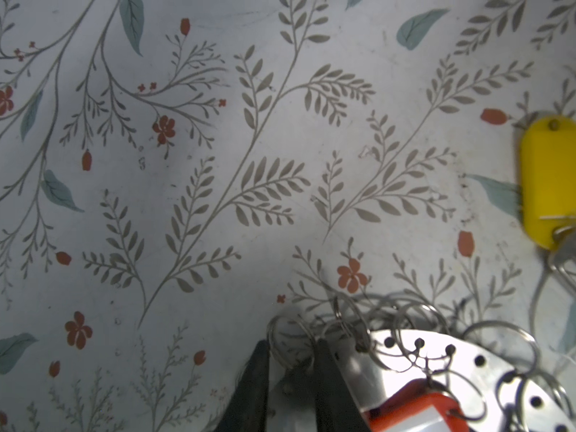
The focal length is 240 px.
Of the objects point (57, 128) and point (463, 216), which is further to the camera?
point (57, 128)

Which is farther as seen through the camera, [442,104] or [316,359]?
[442,104]

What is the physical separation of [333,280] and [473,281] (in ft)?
0.185

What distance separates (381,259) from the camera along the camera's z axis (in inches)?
4.11

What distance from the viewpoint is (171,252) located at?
121 mm

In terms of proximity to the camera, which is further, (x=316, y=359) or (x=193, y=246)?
(x=193, y=246)

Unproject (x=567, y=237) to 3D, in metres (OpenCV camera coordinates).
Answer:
(0.106, 0.008, 0.090)

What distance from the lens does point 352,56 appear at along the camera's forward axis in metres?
0.111

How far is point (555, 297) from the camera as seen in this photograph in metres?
0.093

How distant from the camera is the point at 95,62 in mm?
134

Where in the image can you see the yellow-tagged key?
[555, 179]

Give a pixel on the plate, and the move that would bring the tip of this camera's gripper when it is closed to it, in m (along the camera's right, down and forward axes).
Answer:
(411, 358), offset (0.051, 0.004, 0.005)

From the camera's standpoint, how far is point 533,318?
0.094m

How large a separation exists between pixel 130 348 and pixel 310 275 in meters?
0.097

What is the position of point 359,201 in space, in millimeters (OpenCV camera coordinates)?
(32, -6, 107)

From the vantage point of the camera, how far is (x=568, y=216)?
90mm

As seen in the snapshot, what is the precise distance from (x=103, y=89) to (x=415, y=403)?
20.4 centimetres

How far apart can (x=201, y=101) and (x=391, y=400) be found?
0.154 m

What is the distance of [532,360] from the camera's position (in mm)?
93
